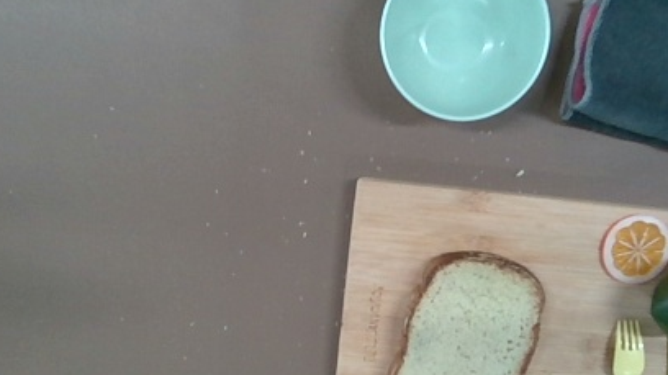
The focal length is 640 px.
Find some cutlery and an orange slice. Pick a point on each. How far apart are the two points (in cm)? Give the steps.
Cutlery: pixel (629, 354), depth ≈ 52.5 cm
Orange slice: pixel (636, 243), depth ≈ 51.1 cm
Difference in the image plane ≈ 9.3 cm
Depth difference = 52.5 − 51.1 = 1.4 cm
Distance = √(difference in the image plane² + depth difference²) = √(9.3² + 1.4²) = 9.4 cm
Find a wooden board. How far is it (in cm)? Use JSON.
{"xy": [403, 223], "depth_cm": 51.4}
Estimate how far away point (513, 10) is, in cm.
45.6
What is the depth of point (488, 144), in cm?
51.4
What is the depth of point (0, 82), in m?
0.51
